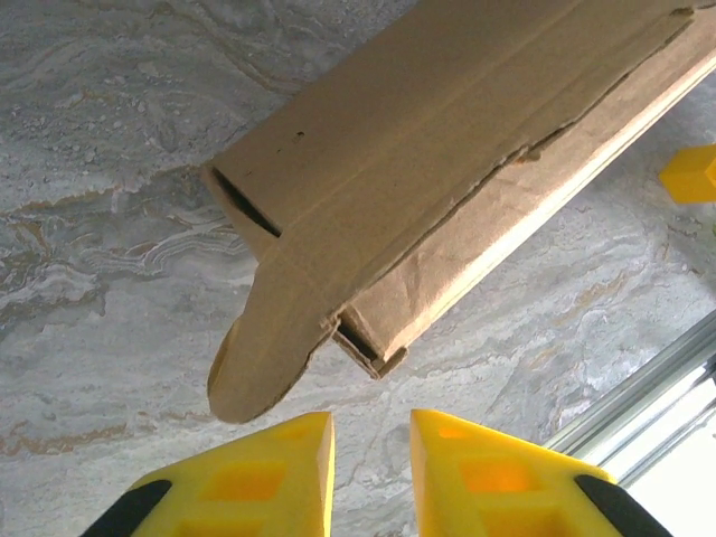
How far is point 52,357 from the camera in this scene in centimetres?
24.0

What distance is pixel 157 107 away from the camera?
0.243m

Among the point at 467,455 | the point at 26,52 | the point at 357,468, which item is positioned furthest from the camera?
the point at 357,468

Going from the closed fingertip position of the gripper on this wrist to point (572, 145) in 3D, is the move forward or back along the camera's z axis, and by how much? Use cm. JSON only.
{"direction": "forward", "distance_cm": 4.1}

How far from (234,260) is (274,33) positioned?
13.6cm

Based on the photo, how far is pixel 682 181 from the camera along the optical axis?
0.340 m

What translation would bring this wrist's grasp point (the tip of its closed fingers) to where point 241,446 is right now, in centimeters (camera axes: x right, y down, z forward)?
(-2.2, -0.5, -1.9)

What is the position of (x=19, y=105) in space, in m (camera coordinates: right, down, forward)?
(-0.177, -0.084, 0.224)

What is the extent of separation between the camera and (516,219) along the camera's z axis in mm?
132

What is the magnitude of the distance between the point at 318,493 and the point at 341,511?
26.9cm

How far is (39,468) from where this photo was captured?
0.244 meters

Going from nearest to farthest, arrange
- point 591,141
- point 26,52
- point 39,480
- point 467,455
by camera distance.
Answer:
point 467,455 → point 591,141 → point 26,52 → point 39,480

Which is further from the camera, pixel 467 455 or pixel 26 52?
pixel 26 52

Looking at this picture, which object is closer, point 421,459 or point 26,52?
point 421,459

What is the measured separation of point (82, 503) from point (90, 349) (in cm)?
9.2

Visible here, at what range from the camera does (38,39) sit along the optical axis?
0.734 ft

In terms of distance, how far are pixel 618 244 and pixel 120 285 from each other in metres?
0.357

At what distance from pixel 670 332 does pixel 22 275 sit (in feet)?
1.554

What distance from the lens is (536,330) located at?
334 mm

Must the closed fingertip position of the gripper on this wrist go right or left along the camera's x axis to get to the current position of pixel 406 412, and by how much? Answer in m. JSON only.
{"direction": "right", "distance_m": 0.029}

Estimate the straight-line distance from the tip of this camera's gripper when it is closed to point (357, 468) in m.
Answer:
0.232

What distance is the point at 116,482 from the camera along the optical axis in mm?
256

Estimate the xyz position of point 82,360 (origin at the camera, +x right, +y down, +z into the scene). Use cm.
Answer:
(-15.8, 5.2, 24.4)

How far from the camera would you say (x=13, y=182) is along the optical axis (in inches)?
8.92

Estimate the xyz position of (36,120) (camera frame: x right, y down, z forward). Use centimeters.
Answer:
(-17.1, -7.8, 22.7)

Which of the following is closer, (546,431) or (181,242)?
(181,242)

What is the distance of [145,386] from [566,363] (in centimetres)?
30.2
